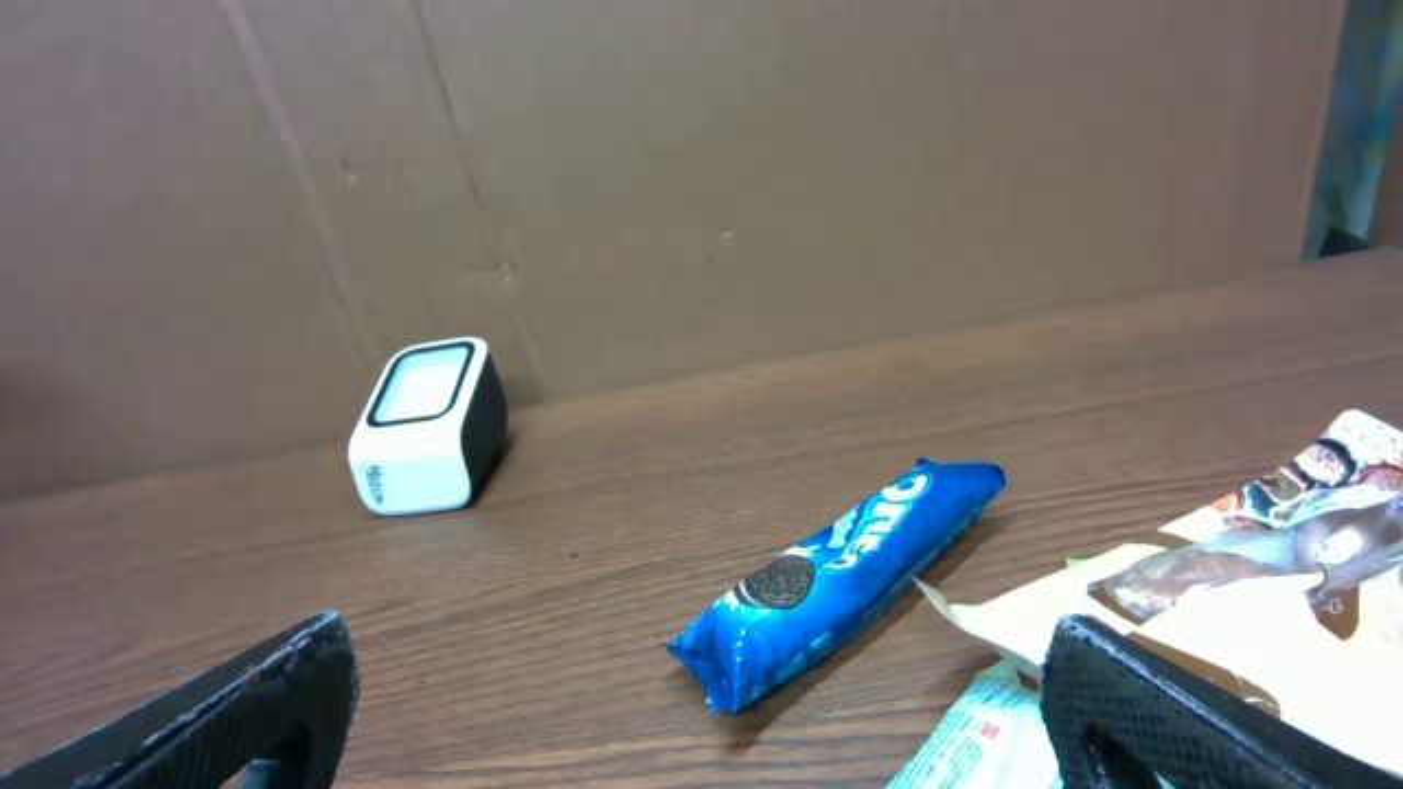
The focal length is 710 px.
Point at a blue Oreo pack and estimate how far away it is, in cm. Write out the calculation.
Location: (816, 595)
Edge pixels: (816, 533), (876, 617)
Size in the image = sqrt((876 - 816)^2 + (617 - 533)^2) = 103 px
True size: about 4.8 cm
Distance from the camera = focal length * true size / size in the image = 710 * 4.8 / 103 = 33.1 cm
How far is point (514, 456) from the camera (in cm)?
57.1
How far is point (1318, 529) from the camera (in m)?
0.268
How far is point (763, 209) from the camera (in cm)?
58.5
